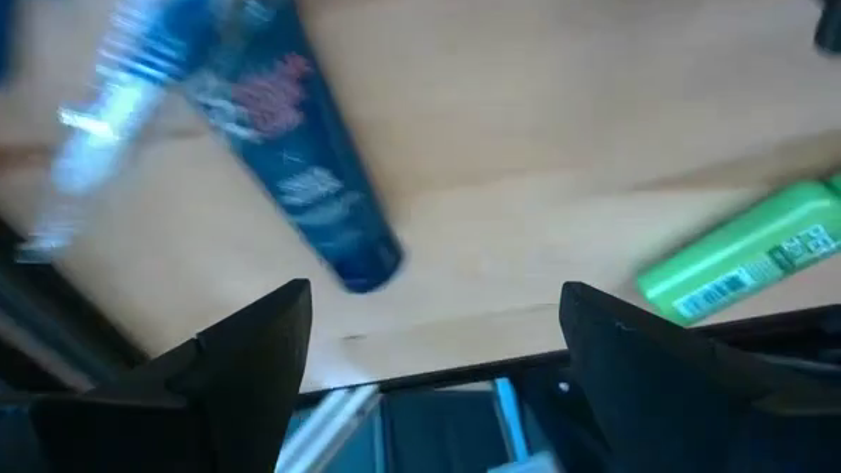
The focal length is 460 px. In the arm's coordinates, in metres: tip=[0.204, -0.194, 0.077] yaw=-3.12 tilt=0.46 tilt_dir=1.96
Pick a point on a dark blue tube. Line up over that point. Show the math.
Dark blue tube: at (297, 177)
Spot straight below the gripper: (383, 127)
Gap right in the picture: about -0.032 m
Gap up in the picture: about -0.007 m
Picture right, in the arm's axes = (cos(yaw), sin(yaw)) = (cos(-3.12), sin(-3.12)) = (-1.000, -0.022)
Picture up, in the arm's axes = (-sin(yaw), cos(yaw)) = (0.022, -1.000)
Move = gap right * picture right + gap up * picture up = -0.032 * (-1.000, -0.022) + (-0.007) * (0.022, -1.000) = (0.032, 0.008) m
New position = tip + move = (0.204, -0.194) + (0.032, 0.008) = (0.236, -0.186) m
Length of the move = sqrt(0.032^2 + 0.008^2) = 0.033 m
Lined up already (within 0.02 m)? 0.033 >= 0.02, so no
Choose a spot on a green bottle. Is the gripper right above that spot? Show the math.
Green bottle: at (749, 253)
Spot straight below the gripper: (383, 127)
Gap right in the picture: about 0.152 m
Gap up in the picture: about -0.054 m
Picture right, in the arm's axes = (cos(yaw), sin(yaw)) = (cos(-3.12), sin(-3.12)) = (-1.000, -0.022)
Picture up, in the arm's axes = (-sin(yaw), cos(yaw)) = (0.022, -1.000)
Move = gap right * picture right + gap up * picture up = 0.152 * (-1.000, -0.022) + (-0.054) * (0.022, -1.000) = (-0.153, 0.051) m
New position = tip + move = (0.204, -0.194) + (-0.153, 0.051) = (0.051, -0.143) m
Length of the move = sqrt((-0.153)^2 + 0.051^2) = 0.161 m
Lined up (within 0.02 m)? 0.161 >= 0.02, so no
